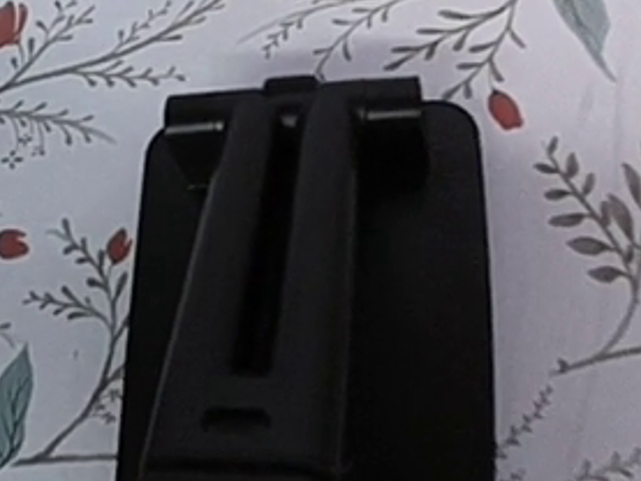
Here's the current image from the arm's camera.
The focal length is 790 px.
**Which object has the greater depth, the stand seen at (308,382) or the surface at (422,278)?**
surface at (422,278)

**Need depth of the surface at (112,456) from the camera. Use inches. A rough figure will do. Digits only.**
6

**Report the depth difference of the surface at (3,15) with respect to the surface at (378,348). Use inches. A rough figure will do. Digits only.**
2

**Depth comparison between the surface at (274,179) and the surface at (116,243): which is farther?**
surface at (116,243)

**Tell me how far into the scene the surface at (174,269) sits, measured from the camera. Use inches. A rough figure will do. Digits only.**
6

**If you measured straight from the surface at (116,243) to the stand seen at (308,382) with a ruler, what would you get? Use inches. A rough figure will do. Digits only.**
4

